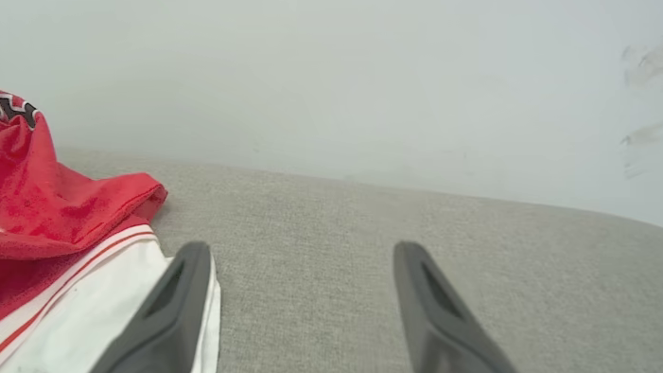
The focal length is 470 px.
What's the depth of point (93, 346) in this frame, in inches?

roughly 8.0 in

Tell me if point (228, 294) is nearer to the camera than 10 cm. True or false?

false

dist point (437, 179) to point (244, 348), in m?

roughly 0.461 m

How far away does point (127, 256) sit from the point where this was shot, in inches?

roughly 10.1 in

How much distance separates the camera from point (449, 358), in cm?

roughly 7.6 cm

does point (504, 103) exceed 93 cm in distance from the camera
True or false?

false

